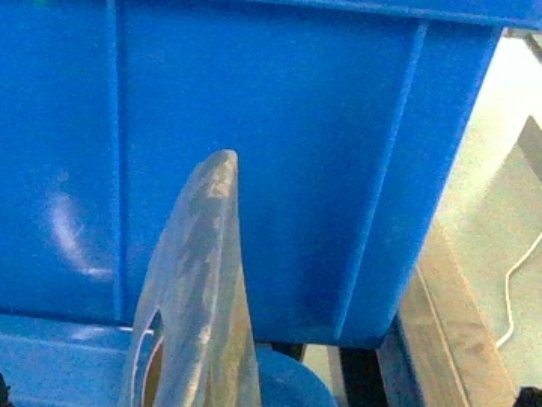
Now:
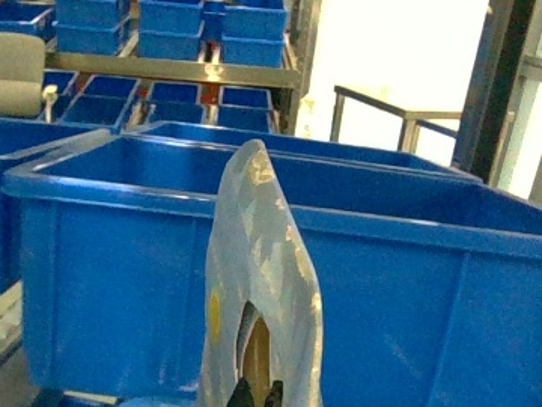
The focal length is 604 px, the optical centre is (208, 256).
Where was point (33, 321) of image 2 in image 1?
out of view
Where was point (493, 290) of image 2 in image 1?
[189, 67]
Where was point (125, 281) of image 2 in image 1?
out of view
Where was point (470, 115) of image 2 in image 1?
out of view
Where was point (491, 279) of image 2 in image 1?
[182, 44]
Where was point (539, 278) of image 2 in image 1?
[284, 37]
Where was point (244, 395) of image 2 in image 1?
on the gripper
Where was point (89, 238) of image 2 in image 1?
out of view
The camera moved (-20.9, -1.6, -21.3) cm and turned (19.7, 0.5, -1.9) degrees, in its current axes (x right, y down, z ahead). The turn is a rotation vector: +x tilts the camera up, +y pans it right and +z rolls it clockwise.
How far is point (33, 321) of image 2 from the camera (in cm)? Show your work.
Match in image 1: out of view, so can't triangulate
Depth ≈ 46.0 cm
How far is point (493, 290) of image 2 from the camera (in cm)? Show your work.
Match in image 1: (189, 67)
Lens distortion: small
Corrected for the turn = (189, 67) rotated by (-19.7, -0.5, 1.9) degrees = (187, 280)
Disparity in x = 187 − 493 = -306 px
Pixels from centre = 187 − 208 = -21 px
Depth = (focal length × move right − pixels from centre × move ahead) / disparity = (604 × (-20.9) − (-21) × (-21.3)) / (-306) = (-12623.6 − 447.3) / (-306) = -13070.9 / (-306) = 42.7 cm
